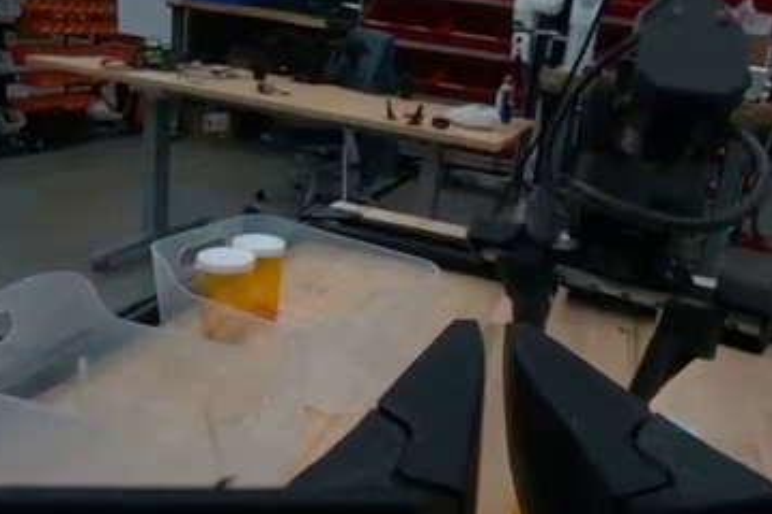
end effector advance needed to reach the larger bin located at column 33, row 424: 0.178m
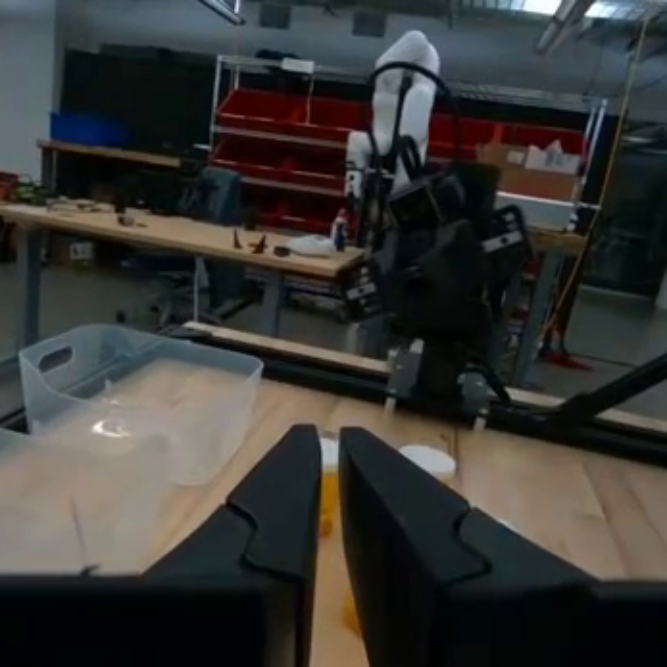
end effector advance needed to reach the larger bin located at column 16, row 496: 0.308m
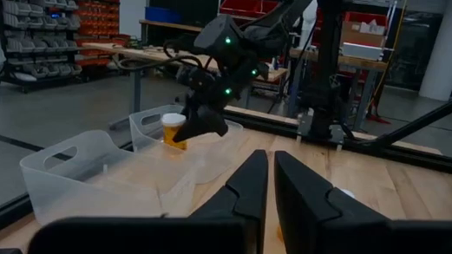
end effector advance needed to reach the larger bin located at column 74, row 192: 0.182m
